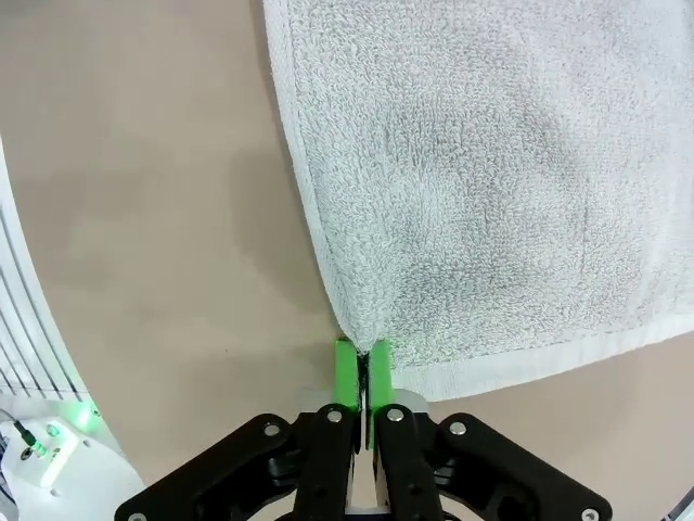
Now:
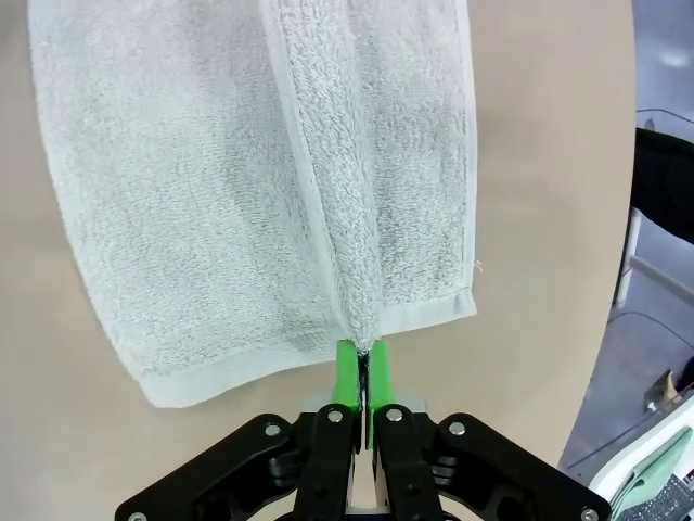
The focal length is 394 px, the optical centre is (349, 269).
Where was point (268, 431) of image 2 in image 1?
on the gripper
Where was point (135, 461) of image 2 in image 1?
[543, 436]
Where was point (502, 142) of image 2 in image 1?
out of view
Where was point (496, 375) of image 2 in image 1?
out of view
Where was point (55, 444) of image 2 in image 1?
hidden
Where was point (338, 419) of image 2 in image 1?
on the gripper
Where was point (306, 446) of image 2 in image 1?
on the gripper
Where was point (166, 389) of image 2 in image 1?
[636, 347]
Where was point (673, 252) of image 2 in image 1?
out of view
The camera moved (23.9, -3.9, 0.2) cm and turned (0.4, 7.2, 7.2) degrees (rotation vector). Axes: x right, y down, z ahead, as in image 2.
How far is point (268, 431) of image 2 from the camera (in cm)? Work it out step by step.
In image 1: it moves with the camera, so can't triangulate
Depth by eye ~ 9.9 cm
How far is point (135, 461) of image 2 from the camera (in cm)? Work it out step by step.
In image 1: (543, 436)
Lens distortion: too large to triangulate
Depth by eye ~ 20.7 cm
